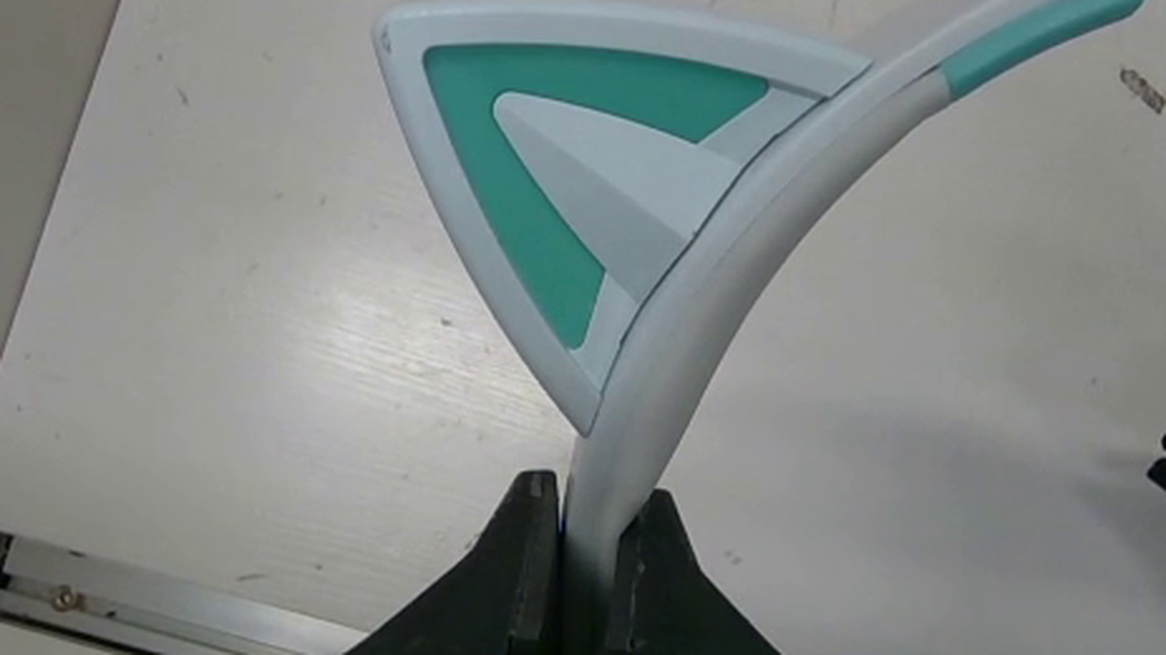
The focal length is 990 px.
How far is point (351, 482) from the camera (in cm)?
49.9
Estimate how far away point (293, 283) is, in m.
0.507
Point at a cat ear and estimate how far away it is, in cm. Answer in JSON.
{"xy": [565, 154], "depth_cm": 11.1}
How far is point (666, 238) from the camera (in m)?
0.112
